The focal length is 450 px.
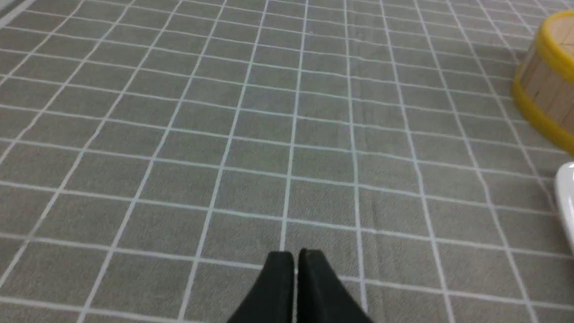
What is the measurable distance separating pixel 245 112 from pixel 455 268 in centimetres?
19.9

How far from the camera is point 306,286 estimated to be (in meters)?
0.10

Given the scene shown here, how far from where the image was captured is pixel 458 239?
0.30 meters

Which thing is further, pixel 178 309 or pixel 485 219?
pixel 485 219

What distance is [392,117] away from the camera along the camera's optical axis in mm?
396

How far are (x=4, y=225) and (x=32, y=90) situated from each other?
0.475ft

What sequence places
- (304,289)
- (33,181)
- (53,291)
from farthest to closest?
(33,181), (53,291), (304,289)

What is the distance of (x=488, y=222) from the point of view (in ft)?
1.02

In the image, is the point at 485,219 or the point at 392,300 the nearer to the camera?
the point at 392,300

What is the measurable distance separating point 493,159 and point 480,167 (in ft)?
0.06

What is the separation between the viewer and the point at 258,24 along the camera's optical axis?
1.647 ft

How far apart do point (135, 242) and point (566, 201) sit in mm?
278

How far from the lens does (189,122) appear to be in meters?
0.36

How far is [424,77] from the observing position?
45.6 centimetres

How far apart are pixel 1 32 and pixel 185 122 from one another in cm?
22.3

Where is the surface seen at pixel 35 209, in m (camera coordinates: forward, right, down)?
(0.273, -0.153, 0.029)

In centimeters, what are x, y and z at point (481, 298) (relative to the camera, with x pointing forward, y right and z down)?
(26.4, 11.2, 7.9)

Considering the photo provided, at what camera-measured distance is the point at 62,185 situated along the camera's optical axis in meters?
0.29

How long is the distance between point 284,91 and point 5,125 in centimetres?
22.1

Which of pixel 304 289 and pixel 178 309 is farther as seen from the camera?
pixel 178 309

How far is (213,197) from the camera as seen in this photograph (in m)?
0.30

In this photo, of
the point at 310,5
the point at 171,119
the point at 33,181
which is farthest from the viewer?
the point at 310,5

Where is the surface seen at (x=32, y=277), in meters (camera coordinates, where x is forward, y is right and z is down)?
(0.239, -0.136, 0.062)
